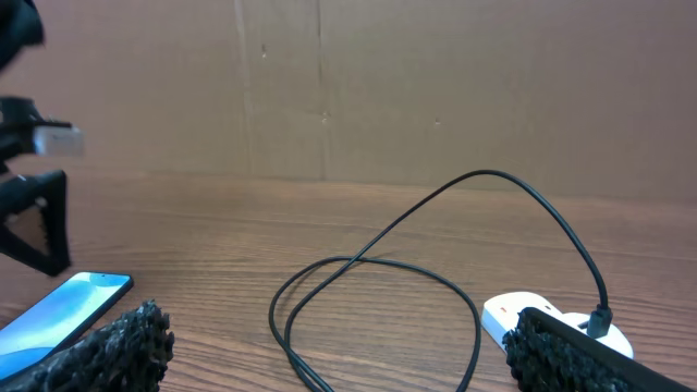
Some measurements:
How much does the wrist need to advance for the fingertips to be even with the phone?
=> 183 mm
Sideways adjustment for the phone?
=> Left 282 mm
